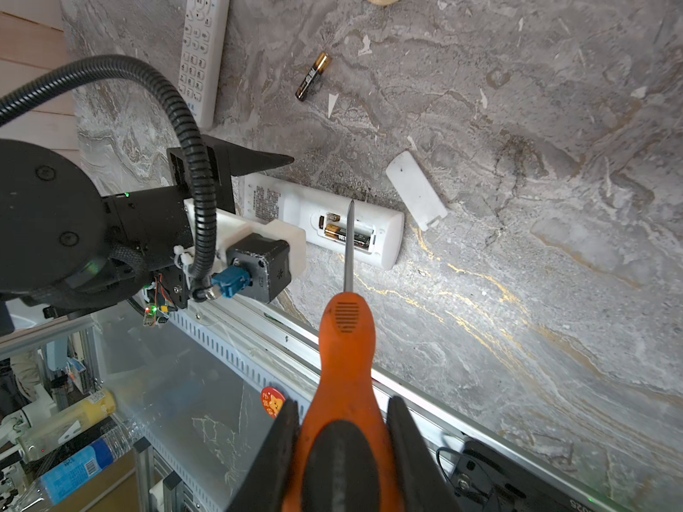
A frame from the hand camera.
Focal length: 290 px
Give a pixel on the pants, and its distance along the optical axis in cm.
I can't see the pants here.

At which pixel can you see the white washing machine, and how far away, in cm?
This photo doesn't show any white washing machine.

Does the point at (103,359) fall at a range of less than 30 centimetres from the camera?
no

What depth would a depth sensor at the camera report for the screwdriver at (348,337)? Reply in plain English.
The depth of the screwdriver at (348,337) is 10.1 centimetres.

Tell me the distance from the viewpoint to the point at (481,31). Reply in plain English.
The camera sees the point at (481,31) at a depth of 19.1 centimetres.

